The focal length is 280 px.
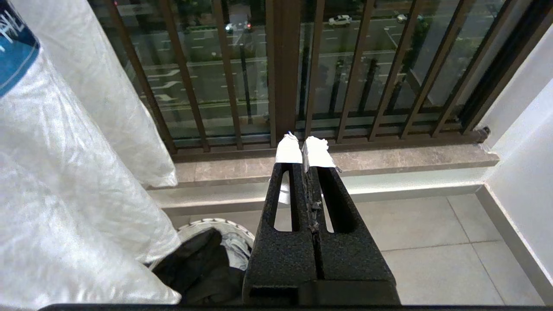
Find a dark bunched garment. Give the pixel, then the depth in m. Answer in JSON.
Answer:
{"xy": [203, 268], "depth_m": 0.814}

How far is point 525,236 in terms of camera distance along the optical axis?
109.4cm

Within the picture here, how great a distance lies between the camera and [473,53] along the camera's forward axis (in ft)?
3.056

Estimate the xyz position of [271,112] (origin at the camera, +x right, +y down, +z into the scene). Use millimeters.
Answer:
(-23, -158, 1015)

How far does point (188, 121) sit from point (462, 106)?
110.6 centimetres

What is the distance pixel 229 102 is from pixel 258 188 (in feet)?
1.233

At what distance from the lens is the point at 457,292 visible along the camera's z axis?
1.059 metres

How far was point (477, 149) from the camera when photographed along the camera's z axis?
44.65 inches

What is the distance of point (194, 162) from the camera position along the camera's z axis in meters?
1.108

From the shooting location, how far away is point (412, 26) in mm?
824

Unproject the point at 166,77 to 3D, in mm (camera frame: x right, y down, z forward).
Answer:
(-392, -279, 981)

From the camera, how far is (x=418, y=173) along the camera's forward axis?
1.191m

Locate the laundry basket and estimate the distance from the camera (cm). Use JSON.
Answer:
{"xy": [207, 223], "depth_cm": 90.2}

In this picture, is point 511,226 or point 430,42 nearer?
point 430,42

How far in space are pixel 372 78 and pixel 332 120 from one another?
0.746 feet

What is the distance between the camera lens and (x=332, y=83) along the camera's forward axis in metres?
1.010

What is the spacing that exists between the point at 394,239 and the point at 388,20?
0.860 meters

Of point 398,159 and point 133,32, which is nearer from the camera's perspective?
point 133,32
